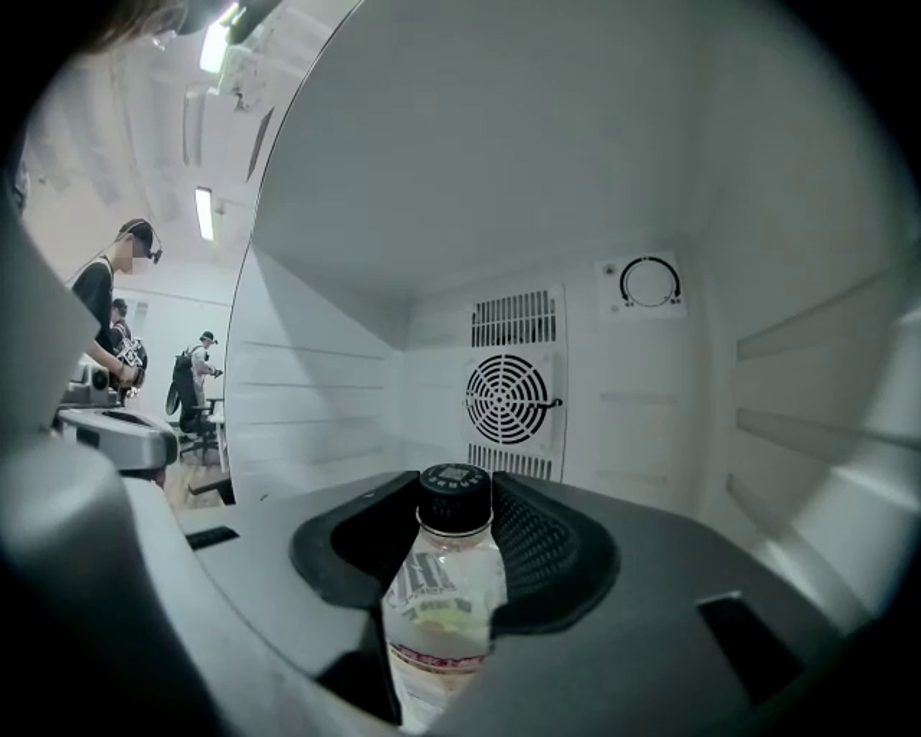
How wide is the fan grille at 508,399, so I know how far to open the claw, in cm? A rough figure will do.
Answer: ~8cm
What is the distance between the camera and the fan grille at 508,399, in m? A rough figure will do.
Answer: ~0.19m
